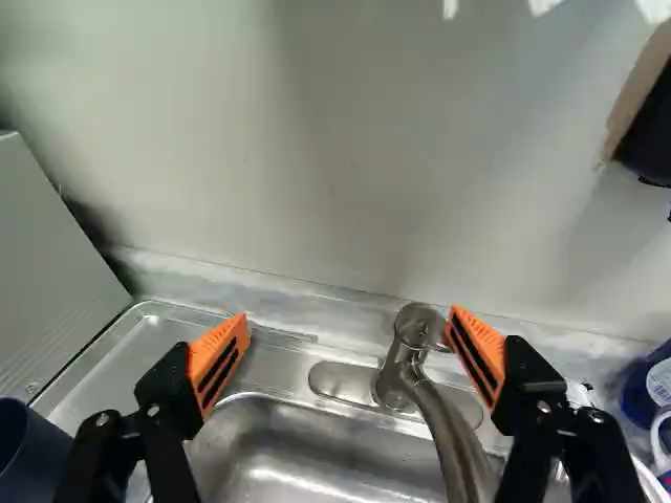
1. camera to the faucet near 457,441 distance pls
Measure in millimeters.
170
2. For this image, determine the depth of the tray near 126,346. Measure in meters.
0.423
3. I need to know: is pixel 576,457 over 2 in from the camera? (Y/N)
Y
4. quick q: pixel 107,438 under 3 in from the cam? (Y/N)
N
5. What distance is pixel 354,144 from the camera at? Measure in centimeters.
27.5
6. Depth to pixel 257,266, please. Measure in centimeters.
42.9
